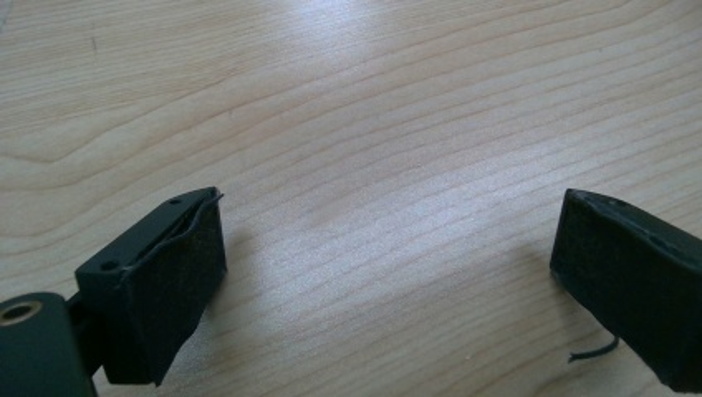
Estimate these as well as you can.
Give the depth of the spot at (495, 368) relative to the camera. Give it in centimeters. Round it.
The spot at (495, 368) lies at roughly 9 centimeters from the camera.
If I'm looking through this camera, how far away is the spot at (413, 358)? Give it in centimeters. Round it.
The z-distance from the camera to the spot at (413, 358) is 9 centimeters.
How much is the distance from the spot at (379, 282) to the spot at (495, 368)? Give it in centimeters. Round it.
The real-world distance between the spot at (379, 282) and the spot at (495, 368) is approximately 4 centimeters.
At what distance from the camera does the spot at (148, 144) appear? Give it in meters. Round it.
The spot at (148, 144) is at a depth of 0.12 meters.
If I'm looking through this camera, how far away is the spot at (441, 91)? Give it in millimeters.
From where the picture was taken, the spot at (441, 91) is about 128 millimeters away.
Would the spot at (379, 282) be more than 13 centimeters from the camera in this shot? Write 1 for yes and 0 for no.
0
